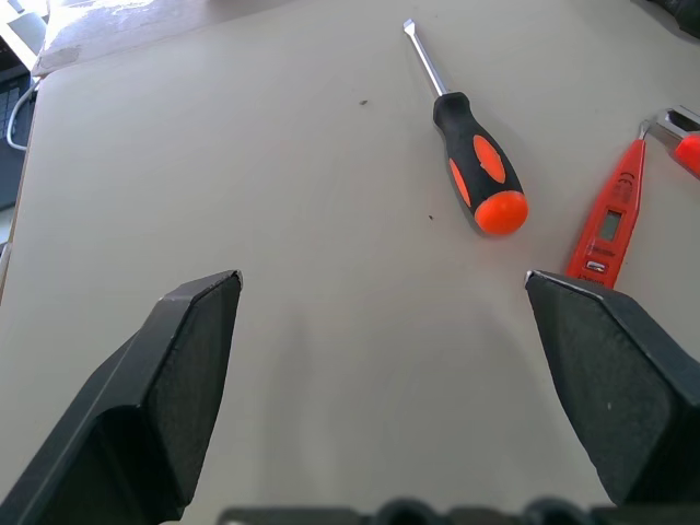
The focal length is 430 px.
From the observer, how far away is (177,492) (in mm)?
67

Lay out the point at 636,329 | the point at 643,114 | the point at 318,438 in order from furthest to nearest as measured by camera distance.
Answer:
the point at 643,114 > the point at 318,438 > the point at 636,329

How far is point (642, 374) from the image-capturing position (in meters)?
0.064

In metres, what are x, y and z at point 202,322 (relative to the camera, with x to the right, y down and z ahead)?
(-0.026, 0.010, 0.077)

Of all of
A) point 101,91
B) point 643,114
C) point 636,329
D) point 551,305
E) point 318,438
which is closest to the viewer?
point 636,329

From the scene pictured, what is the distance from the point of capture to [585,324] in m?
0.079

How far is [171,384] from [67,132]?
0.773ft

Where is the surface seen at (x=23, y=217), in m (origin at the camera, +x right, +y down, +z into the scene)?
(-0.159, -0.024, 0.210)

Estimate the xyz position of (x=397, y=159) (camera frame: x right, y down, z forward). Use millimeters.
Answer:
(22, -48, 196)

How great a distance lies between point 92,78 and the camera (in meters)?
0.263

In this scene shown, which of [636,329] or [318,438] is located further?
[318,438]

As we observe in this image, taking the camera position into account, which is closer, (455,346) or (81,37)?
(455,346)

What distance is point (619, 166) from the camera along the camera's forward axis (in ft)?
0.592

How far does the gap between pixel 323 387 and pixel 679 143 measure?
0.596 feet

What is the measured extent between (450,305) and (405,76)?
0.128m

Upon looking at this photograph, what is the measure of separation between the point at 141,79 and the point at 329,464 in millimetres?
239

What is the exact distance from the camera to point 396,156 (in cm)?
19.7

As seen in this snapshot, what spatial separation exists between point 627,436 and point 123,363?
0.256ft

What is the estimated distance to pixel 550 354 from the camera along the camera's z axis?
3.63 inches

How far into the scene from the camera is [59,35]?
0.294 metres

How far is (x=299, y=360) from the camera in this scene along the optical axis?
0.501ft

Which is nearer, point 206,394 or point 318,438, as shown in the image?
point 206,394
